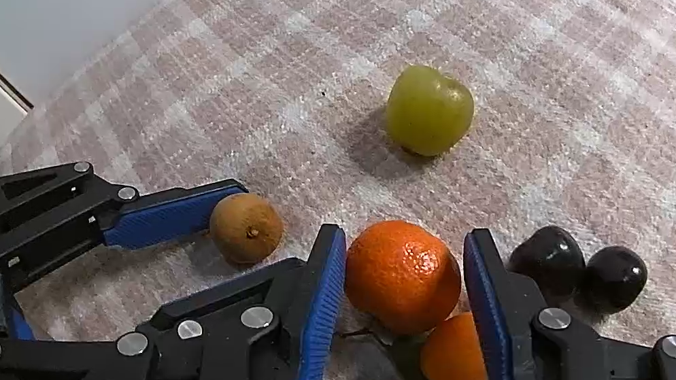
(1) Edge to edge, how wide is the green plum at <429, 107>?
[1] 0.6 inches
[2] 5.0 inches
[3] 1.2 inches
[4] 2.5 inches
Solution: 3
